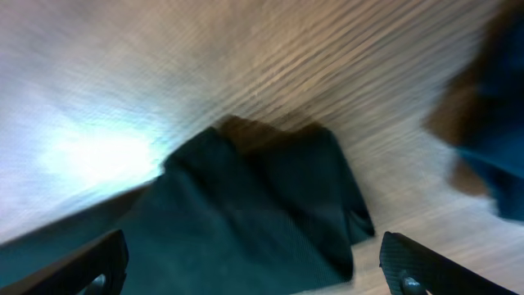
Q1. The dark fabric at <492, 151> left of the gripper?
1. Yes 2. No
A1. 2

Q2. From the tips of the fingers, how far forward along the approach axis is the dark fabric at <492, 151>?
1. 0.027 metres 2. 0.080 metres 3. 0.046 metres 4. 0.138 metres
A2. 1

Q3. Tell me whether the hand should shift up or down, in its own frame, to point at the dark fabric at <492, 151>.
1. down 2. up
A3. 2

